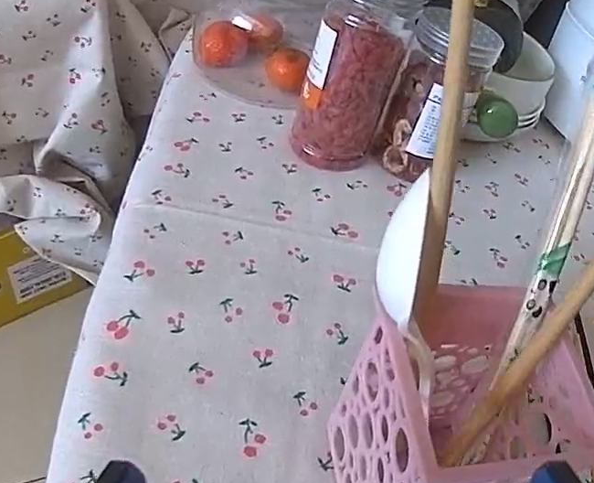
The wooden handle at (446,112) further away than the surface at (178,348)? Answer: no
What's the depth to the surface at (510,122)? Answer: ~38.0cm
Judge whether the surface at (487,112) lies more than 70cm away from the camera. Answer: no
Is the surface at (376,391) nearer the camera than the surface at (175,301), or is it the reverse? Answer: the surface at (376,391)
What's the depth to the surface at (122,437)? Answer: ~23.1cm
Estimate how far from the lens the surface at (306,101) is. Answer: ~36.9cm
Please estimate how far the surface at (306,101) lies from the wooden handle at (446,112). Answer: ~23.8cm
